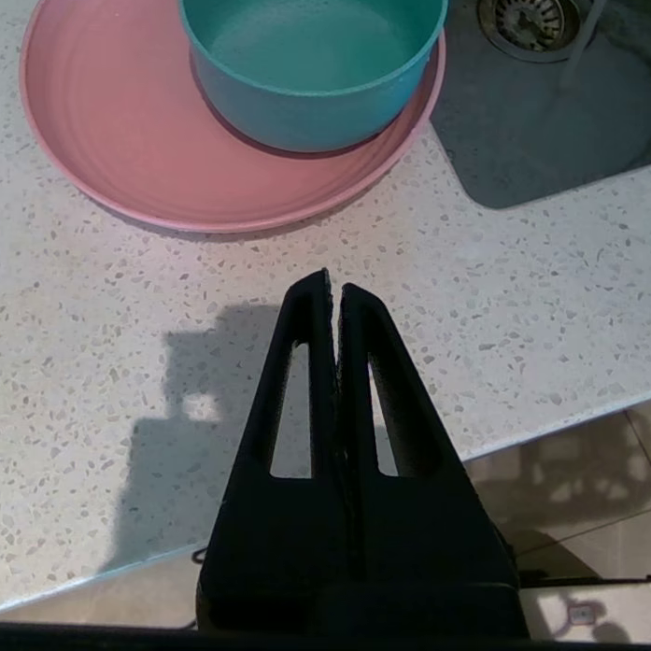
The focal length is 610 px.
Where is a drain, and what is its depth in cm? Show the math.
Location: (531, 12)
Opposite edges: (478, 20), (583, 20)
Size in pixels = 583 - 478 = 105 px
True size ~ 5.5 cm
Distance = focal length * true size / size in pixels = 610 * 5.5 / 105 = 32.0 cm
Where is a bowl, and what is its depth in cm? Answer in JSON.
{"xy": [311, 47], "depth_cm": 30.2}
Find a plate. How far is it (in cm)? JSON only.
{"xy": [133, 134], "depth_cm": 29.7}
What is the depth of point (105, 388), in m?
0.272
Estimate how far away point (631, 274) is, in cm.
26.9
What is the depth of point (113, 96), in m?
0.305
